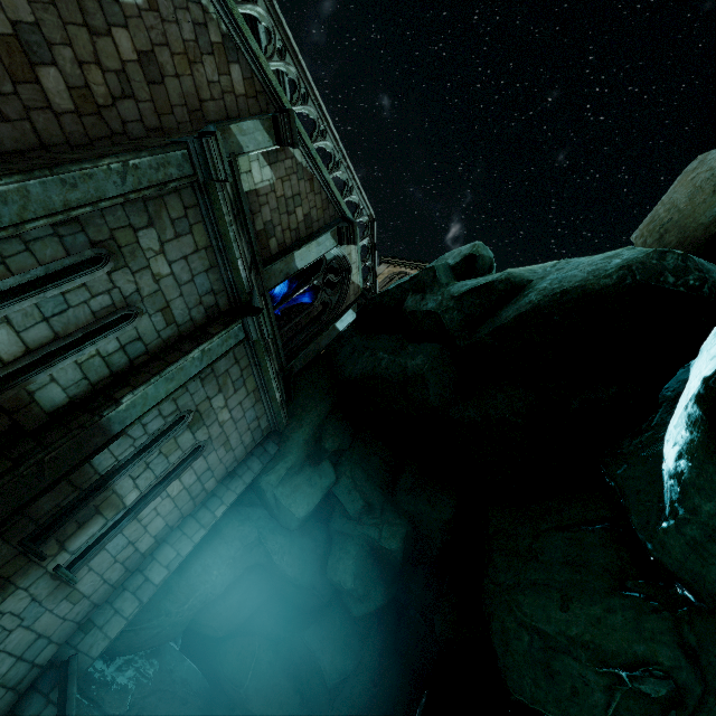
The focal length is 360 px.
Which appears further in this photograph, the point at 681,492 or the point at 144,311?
the point at 144,311

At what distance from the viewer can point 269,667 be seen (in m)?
11.4

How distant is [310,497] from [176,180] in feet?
25.9

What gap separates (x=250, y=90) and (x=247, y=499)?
32.8 feet

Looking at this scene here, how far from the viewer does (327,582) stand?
1127 cm

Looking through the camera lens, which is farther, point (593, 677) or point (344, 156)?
point (344, 156)

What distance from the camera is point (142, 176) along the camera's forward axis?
4996 mm

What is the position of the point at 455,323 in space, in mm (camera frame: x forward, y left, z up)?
(8734, -2388, 832)

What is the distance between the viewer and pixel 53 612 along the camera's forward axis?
19.7ft

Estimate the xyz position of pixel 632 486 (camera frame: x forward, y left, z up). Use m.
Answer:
(6.33, -4.86, -2.27)

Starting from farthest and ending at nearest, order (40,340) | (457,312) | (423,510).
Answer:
(423,510), (457,312), (40,340)

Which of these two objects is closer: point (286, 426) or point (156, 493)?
point (156, 493)

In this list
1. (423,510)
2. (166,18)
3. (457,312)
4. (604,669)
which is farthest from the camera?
(423,510)

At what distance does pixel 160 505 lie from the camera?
24.3 ft

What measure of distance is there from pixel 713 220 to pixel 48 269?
10.8 m

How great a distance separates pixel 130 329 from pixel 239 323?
1.93 meters

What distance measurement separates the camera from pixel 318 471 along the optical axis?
1014 cm

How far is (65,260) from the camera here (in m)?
4.91

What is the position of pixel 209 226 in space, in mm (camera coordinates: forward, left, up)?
(6699, 2774, 2460)

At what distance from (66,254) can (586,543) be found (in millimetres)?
10211

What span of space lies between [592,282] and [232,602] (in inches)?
464

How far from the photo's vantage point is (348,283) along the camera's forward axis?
1350 centimetres

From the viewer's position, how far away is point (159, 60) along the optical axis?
6215 mm
